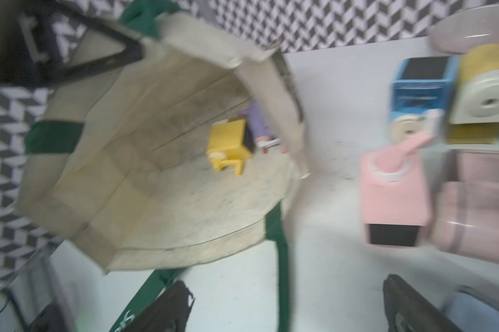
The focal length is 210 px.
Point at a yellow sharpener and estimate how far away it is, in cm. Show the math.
Pixel: (230, 146)
Opposite edges: (227, 165), (236, 117)
Apparent size = sqrt((236 - 227)**2 + (165 - 117)**2) = 49 px
Real size ~ 7.8 cm
Depth = focal length * real size / apparent size = 210 * 7.8 / 49 = 33.4 cm
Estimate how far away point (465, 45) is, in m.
0.309
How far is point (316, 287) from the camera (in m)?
0.213
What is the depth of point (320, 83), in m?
0.435
